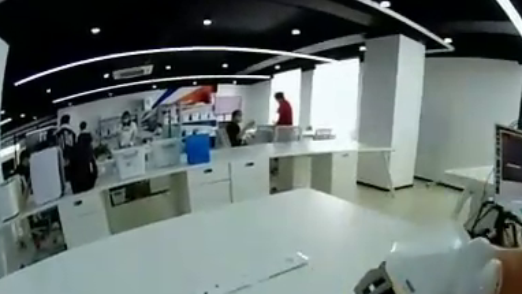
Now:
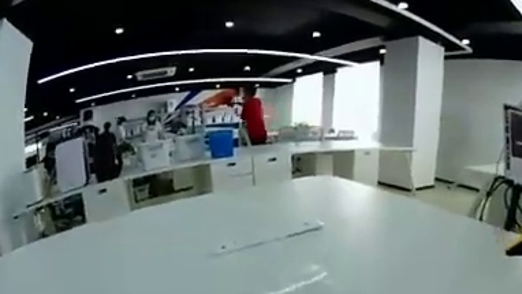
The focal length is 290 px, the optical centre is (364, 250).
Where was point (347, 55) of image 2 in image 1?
[326, 52]
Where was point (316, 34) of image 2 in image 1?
[295, 32]
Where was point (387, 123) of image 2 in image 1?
[366, 122]
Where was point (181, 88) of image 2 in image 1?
[158, 85]
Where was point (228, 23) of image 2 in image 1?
[206, 21]
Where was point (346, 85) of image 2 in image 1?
[324, 81]
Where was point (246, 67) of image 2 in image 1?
[224, 65]
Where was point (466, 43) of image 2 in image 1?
[448, 41]
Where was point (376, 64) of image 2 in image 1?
[355, 61]
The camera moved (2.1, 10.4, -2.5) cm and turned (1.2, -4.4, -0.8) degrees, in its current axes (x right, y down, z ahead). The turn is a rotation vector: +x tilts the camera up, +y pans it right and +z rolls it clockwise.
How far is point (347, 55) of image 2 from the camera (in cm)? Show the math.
In image 1: (326, 52)
Lens distortion: too large to triangulate
Estimated depth ≈ 509.7 cm
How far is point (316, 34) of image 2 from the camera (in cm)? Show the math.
In image 1: (295, 32)
Lens distortion: too large to triangulate
Estimated depth ≈ 410.9 cm
